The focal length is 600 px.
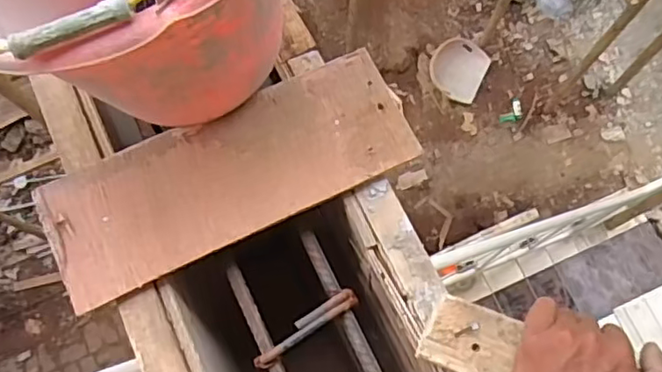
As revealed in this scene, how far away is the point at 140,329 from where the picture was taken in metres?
0.531

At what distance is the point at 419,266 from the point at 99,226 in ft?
0.963

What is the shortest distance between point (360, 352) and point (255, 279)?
332 mm

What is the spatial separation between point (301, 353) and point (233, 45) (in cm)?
43.8

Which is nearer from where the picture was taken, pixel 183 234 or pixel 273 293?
pixel 183 234

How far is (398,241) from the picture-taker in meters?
0.552

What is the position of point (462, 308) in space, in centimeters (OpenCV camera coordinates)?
(10.9, 10.1, 49.8)

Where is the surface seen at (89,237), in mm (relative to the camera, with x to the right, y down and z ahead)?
(-218, 47, 545)

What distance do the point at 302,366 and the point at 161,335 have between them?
27.9cm

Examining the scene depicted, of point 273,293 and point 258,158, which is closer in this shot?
point 258,158

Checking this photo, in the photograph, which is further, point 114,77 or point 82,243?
point 82,243

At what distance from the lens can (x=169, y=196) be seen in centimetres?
55.5

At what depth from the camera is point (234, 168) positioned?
561mm

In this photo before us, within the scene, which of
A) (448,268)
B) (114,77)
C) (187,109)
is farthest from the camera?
(448,268)

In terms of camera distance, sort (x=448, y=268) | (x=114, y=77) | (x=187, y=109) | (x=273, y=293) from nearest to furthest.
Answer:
(x=114, y=77) → (x=187, y=109) → (x=273, y=293) → (x=448, y=268)

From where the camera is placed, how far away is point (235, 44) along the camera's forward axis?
486 millimetres

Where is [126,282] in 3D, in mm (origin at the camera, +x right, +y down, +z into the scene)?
(-181, 86, 533)

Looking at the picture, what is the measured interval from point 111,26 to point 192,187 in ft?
0.685

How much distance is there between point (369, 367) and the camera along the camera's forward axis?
553 mm

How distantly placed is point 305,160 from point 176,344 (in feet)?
0.660

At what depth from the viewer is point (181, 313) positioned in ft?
1.800

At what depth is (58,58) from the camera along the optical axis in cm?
37.9

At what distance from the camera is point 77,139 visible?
582mm
